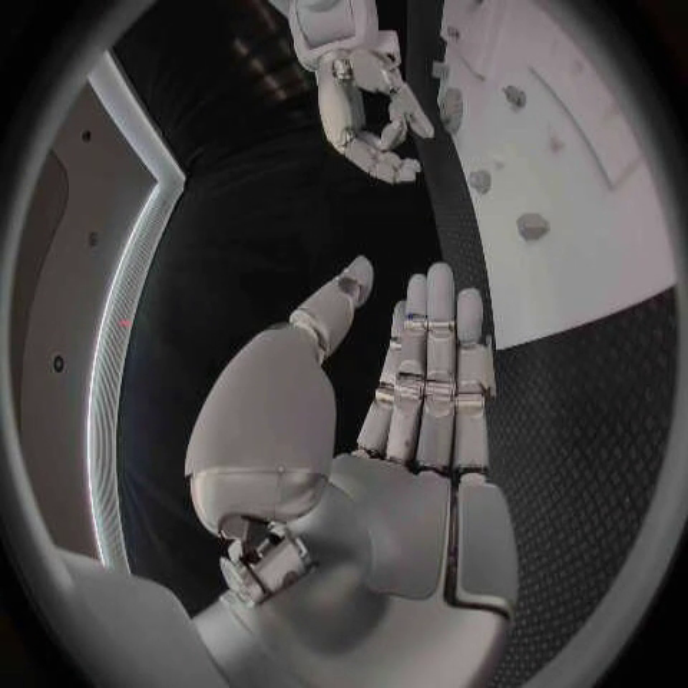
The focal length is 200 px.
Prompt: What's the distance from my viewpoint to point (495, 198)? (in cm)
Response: I'd estimate 14.6 centimetres.

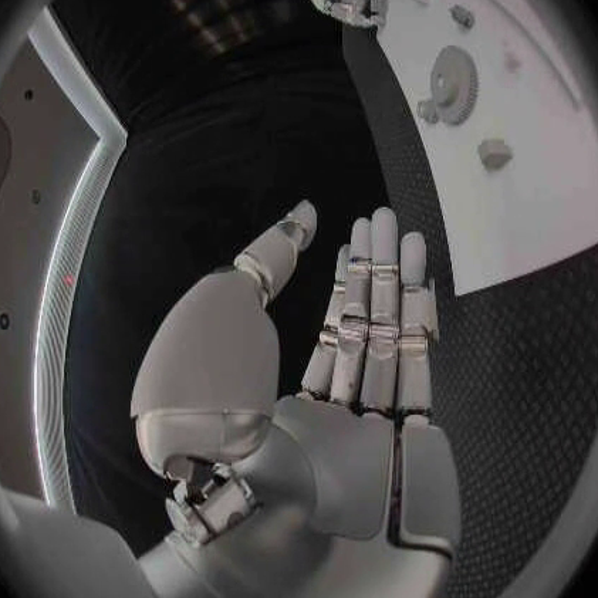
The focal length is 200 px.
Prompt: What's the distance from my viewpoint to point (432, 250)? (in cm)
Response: I'd estimate 20.2 centimetres.

